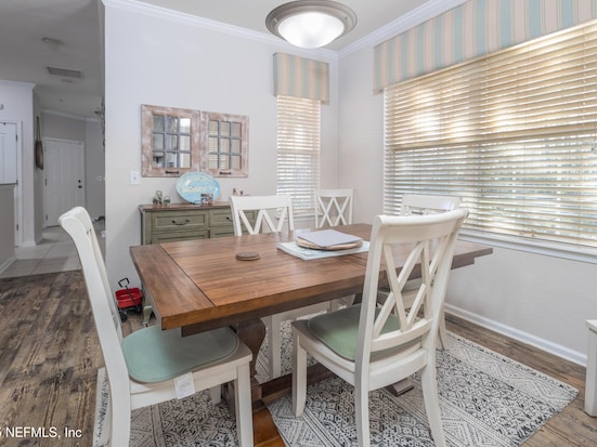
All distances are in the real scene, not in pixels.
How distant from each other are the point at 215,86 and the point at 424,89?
194cm

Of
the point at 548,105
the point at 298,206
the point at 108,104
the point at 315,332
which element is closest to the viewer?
the point at 315,332

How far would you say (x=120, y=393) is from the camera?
3.70ft

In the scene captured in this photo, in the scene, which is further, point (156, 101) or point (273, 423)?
point (156, 101)

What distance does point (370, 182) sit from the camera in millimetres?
3698

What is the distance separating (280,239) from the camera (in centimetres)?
200

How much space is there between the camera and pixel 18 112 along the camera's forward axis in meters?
5.59

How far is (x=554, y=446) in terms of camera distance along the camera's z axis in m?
1.43

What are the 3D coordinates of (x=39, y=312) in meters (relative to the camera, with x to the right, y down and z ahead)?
(-2.15, 0.74, 2.99)

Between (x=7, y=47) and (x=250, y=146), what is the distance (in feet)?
10.2

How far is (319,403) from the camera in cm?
174

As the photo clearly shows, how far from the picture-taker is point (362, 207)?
3799 millimetres

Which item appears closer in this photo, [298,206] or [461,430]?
[461,430]

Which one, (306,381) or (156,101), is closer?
(306,381)

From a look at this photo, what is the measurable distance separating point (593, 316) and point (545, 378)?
485 millimetres

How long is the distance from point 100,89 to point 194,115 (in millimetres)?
3593

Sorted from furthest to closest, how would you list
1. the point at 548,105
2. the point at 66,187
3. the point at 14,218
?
the point at 66,187, the point at 14,218, the point at 548,105

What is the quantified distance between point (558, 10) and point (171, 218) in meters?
2.97

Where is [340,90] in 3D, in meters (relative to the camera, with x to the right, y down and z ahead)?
(0.49, -1.55, 4.06)

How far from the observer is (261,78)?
3.64m

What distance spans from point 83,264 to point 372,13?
10.3 feet

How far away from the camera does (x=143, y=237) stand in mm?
2837

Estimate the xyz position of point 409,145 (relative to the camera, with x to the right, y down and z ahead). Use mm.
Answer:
(1018, -718, 3201)
